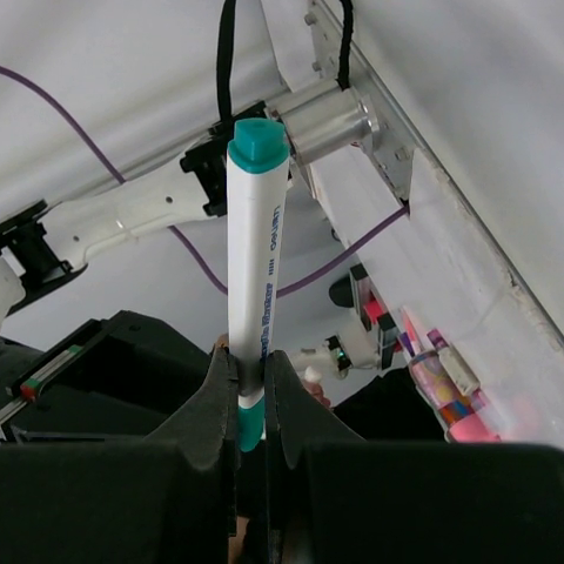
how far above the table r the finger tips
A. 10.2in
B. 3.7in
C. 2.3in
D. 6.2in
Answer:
D.
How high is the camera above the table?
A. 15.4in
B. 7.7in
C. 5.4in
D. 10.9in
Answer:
C.
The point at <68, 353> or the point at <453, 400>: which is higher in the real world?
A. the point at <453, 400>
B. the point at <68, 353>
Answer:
B.
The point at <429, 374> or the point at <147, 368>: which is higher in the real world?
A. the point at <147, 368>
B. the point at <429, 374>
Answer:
A.
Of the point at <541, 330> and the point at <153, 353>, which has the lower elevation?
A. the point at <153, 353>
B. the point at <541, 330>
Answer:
B.
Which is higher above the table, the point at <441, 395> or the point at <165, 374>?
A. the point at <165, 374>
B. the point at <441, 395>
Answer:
A.
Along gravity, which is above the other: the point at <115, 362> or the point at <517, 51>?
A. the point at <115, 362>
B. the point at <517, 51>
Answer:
A.
